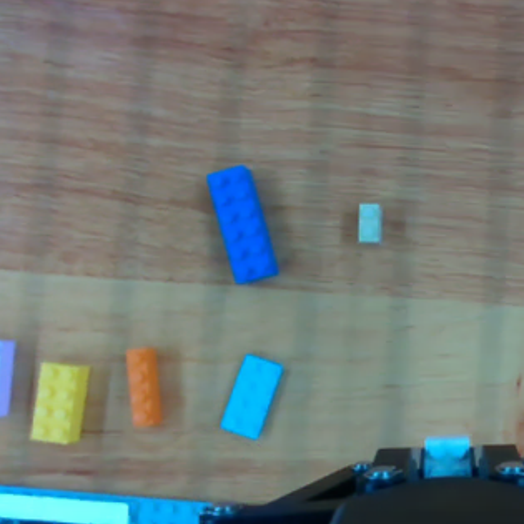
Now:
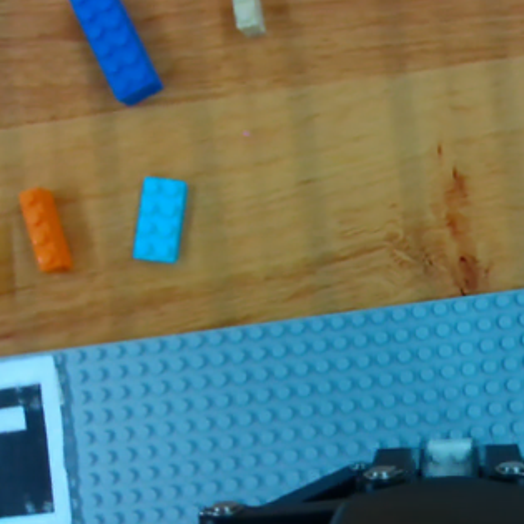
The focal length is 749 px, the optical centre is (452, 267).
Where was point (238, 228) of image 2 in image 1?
[321, 417]
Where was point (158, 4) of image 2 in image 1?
[287, 196]
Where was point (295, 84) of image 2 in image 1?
[398, 294]
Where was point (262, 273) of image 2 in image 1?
[334, 463]
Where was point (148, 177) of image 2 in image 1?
[249, 354]
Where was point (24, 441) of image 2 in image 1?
out of view
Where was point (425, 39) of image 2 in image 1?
out of view
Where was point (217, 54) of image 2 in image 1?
[333, 252]
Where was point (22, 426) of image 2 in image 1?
out of view
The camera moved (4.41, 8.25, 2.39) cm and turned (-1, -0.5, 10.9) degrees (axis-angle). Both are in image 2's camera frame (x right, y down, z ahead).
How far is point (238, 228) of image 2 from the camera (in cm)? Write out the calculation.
In image 1: (321, 417)
Lens distortion: small
Corrected for the turn = (321, 417) rotated by (1, 0.5, -10.9) degrees = (357, 425)
Shift in y = 425 − 228 = 197 px
Pixels from centre = 425 − 267 = 158 px
Depth = (focal length × move down − pixels from centre × move ahead) / shift = (749 × 8.25 − 158 × 2.39) / 197 = (6179.25 − 377.62) / 197 = 5801.63 / 197 = 29.4 cm
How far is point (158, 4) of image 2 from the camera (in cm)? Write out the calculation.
In image 1: (287, 196)
Lens distortion: small
Corrected for the turn = (287, 196) rotated by (1, 0.5, -10.9) degrees = (282, 215)
Shift in y = 215 − 4 = 211 px
Pixels from centre = 215 − 267 = -52 px
Depth = (focal length × move down − pixels from centre × move ahead) / shift = (749 × 8.25 − (-52) × 2.39) / 211 = (6179.25 − (-124.28)) / 211 = 6303.53 / 211 = 29.9 cm
